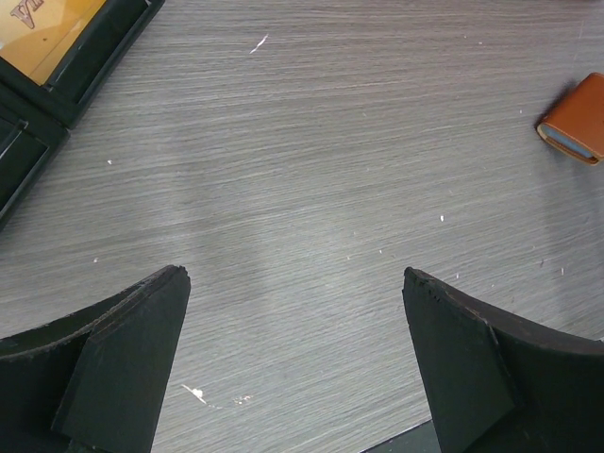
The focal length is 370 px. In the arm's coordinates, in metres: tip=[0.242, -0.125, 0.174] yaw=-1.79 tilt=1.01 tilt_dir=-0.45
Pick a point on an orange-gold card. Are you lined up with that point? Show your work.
Orange-gold card: at (39, 28)
Going straight down, the gripper lands at: (229, 269)
Gap right in the image: about -0.138 m
Gap up in the image: about 0.169 m
Image right, in the arm's axes = (cos(yaw), sin(yaw)) = (cos(-1.79), sin(-1.79)) = (-0.217, -0.976)
Image up, in the arm's axes = (-sin(yaw), cos(yaw)) = (0.976, -0.217)
Move = gap right * image right + gap up * image up = -0.138 * (-0.217, -0.976) + 0.169 * (0.976, -0.217) = (0.195, 0.098) m
Target = tip + move = (0.242, -0.125) + (0.195, 0.098) = (0.437, -0.027) m
Distance to move = sqrt(0.195^2 + 0.098^2) = 0.218 m
Lined up (within 0.02 m)? 0.218 >= 0.02, so no
